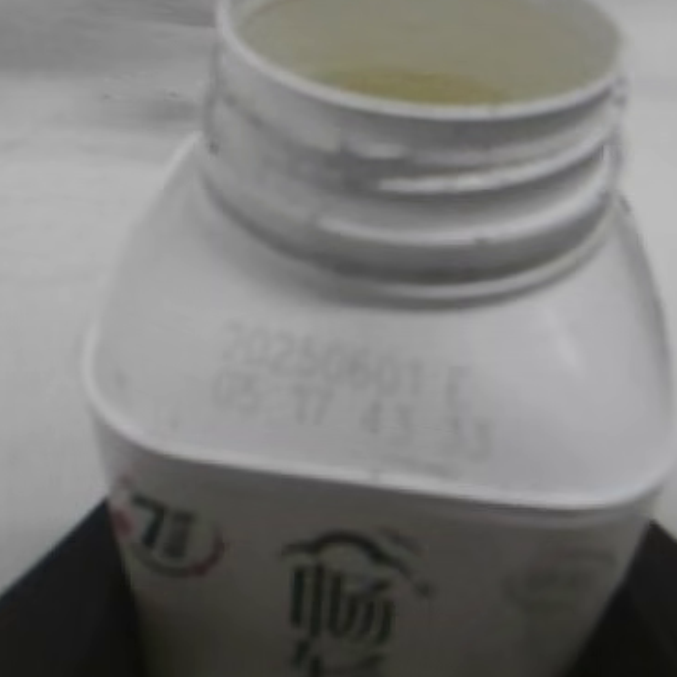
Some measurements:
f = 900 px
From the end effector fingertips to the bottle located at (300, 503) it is 46 millimetres.
